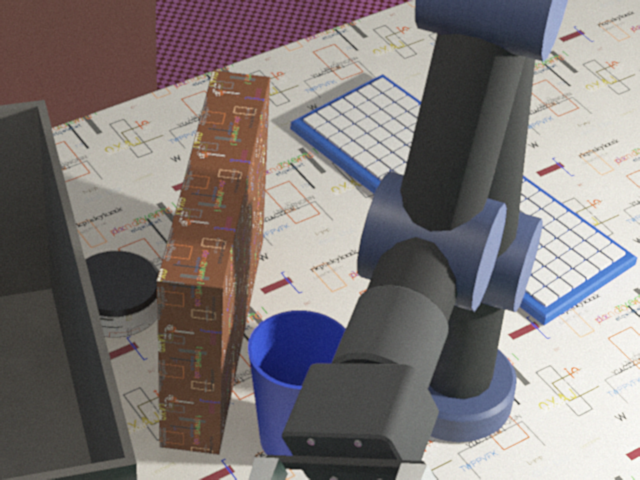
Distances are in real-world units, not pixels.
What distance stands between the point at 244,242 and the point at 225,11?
2.094m

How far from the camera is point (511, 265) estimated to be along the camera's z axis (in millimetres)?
1356

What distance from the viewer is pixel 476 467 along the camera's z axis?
147.2 cm

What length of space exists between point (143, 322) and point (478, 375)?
309 millimetres

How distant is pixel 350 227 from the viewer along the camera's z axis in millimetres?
1681

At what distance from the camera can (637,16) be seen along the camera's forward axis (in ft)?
6.435

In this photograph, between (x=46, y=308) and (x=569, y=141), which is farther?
(x=569, y=141)

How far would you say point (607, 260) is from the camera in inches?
64.65

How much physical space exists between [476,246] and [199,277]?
0.252 m

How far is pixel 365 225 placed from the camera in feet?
3.943

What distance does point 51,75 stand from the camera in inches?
112.91

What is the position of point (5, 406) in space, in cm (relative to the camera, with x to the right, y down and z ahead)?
(-27.1, 14.3, 148.9)

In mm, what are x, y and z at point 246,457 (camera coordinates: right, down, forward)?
(-62, 184, 1466)

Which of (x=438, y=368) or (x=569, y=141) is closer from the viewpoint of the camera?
(x=438, y=368)

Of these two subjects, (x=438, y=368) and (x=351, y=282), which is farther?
(x=351, y=282)

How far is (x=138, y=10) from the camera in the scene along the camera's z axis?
2.889 metres

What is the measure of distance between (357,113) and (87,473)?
27.75 inches
